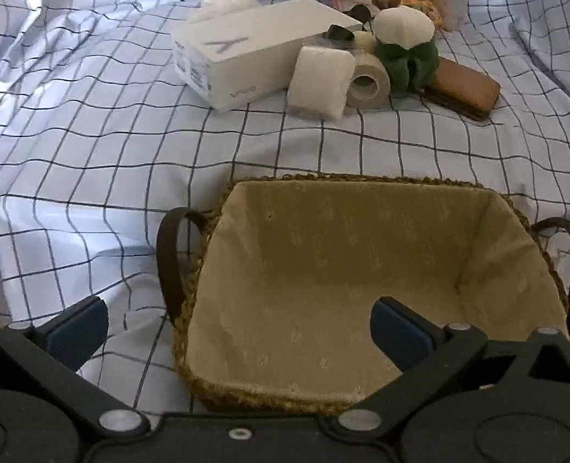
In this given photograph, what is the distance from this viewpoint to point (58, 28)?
39.1 centimetres

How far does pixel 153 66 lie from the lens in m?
0.41

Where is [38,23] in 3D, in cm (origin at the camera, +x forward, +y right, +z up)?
(38.0, -29.5, 25.2)

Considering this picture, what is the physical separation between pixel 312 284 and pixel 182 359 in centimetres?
17.6

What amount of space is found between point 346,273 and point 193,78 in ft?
0.75

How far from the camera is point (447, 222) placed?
0.32m

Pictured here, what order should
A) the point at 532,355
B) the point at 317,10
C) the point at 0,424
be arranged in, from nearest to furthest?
the point at 0,424 < the point at 532,355 < the point at 317,10

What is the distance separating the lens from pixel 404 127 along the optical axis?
34.1 centimetres

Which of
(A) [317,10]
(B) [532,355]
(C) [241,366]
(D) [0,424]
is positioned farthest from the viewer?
(A) [317,10]

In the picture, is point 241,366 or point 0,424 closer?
point 0,424

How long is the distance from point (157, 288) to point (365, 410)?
274 mm

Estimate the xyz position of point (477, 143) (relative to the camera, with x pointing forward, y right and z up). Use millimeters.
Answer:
(340, 179, 78)

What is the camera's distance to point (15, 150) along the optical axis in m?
0.34

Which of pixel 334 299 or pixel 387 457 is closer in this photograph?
pixel 387 457

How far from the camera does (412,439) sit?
56 mm

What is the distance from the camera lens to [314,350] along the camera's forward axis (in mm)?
297

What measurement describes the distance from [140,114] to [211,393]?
279 mm

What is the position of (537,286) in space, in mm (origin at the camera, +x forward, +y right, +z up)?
(242, 177, -40)

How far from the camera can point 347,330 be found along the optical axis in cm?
31.1

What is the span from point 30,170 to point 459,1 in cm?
57.3

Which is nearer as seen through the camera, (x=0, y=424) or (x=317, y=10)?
(x=0, y=424)

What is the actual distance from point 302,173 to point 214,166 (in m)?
0.07

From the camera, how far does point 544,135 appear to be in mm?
355
